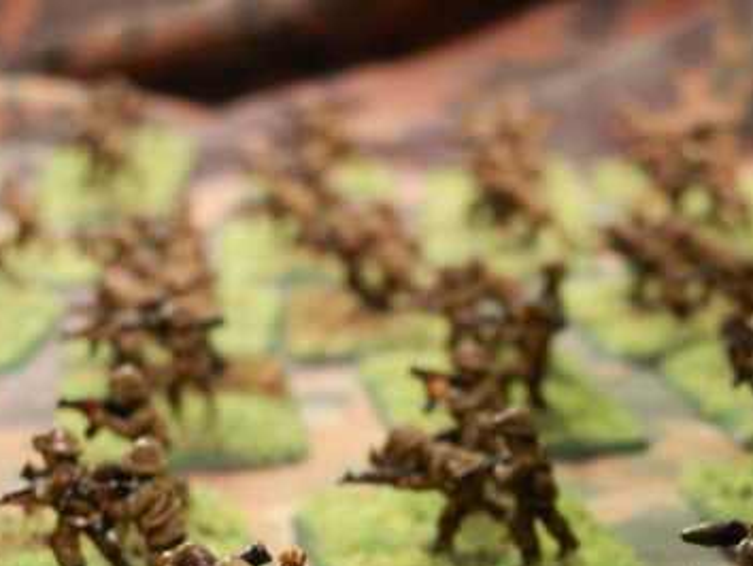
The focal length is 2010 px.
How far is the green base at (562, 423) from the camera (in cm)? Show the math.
Endpoints: (369, 396), (628, 410)
True size ~ 3.6 cm
Apparent size = sqrt((628 - 369)**2 + (410 - 396)**2) = 259 px
Distance from the camera = focal length * true size / apparent size = 2010 * 3.6 / 259 = 27.9 cm
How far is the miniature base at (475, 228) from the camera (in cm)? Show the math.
Endpoints: (418, 227), (594, 215)
True size ~ 3.4 cm
Apparent size = sqrt((594 - 418)**2 + (227 - 215)**2) = 176 px
Distance from the camera = focal length * true size / apparent size = 2010 * 3.4 / 176 = 38.8 cm
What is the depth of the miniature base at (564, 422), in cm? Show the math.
Endpoints: (371, 397), (631, 413)
True size ~ 3.6 cm
Apparent size = sqrt((631 - 371)**2 + (413 - 397)**2) = 260 px
Distance from the camera = focal length * true size / apparent size = 2010 * 3.6 / 260 = 27.8 cm
